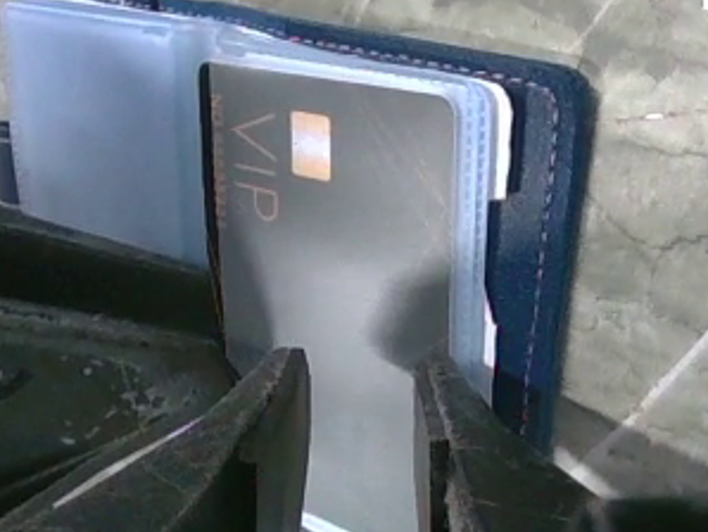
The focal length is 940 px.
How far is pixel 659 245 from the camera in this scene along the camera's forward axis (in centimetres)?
12.4

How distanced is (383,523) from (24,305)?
7.5cm

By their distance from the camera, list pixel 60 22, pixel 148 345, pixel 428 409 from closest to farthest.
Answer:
pixel 428 409 → pixel 148 345 → pixel 60 22

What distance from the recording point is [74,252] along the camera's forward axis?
0.598 ft

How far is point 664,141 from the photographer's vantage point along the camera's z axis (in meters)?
0.119

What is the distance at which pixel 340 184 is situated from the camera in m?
0.153

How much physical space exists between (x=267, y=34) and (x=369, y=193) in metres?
0.036

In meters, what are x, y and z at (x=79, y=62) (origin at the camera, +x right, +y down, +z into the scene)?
(-0.057, -0.043, 0.198)

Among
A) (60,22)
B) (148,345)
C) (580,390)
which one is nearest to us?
(580,390)

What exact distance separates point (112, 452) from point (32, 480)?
0.048 feet

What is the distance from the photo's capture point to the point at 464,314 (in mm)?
144

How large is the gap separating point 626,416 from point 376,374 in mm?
44

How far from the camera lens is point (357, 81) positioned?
14.3 cm

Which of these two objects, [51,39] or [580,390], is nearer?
[580,390]

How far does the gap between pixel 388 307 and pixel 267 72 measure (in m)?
0.044

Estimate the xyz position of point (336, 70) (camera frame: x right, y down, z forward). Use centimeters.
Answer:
(-0.3, -3.1, 14.6)

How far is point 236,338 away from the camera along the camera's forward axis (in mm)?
185

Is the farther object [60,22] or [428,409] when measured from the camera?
[60,22]

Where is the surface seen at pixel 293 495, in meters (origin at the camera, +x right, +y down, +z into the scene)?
(-0.009, 0.036, 0.147)

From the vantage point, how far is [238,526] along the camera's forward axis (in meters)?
0.098

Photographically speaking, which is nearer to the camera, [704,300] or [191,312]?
[704,300]

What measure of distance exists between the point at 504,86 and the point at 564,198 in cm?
1.8

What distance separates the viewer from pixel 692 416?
0.414 ft
